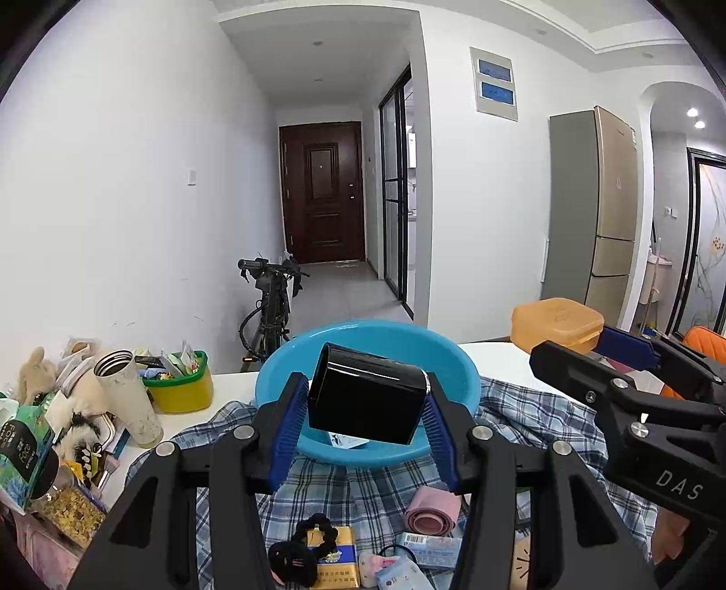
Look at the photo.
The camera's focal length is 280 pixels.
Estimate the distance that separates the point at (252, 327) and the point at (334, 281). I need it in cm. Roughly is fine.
164

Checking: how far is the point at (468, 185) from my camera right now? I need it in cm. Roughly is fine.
148

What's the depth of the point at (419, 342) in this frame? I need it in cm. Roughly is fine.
53

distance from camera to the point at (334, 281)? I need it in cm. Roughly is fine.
355

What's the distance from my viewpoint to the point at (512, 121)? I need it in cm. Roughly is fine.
131

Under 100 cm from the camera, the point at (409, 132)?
No

